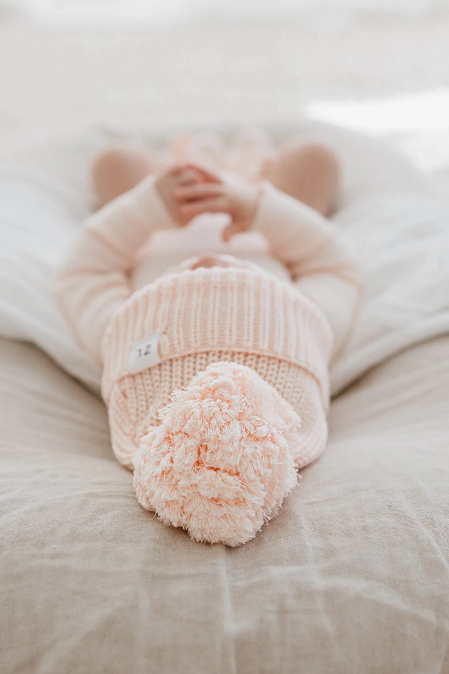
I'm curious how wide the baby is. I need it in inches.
10 in

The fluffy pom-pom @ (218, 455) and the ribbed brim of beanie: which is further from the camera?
The ribbed brim of beanie

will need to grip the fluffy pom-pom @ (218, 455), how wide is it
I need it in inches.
4 in

